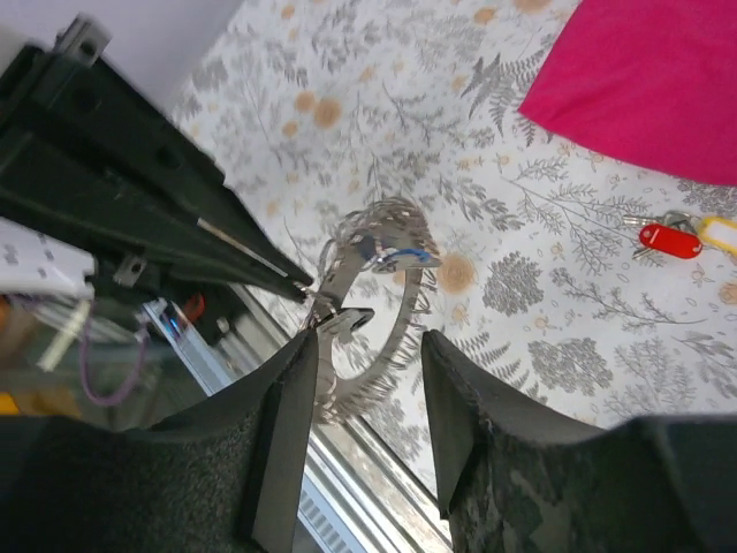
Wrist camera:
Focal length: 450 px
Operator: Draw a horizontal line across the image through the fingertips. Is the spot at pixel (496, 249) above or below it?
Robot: Above
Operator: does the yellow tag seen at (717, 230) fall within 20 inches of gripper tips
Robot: Yes
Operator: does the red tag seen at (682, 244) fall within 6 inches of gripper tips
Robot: No
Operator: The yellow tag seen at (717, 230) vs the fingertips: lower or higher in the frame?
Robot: Higher
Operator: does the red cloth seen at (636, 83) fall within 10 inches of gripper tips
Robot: No
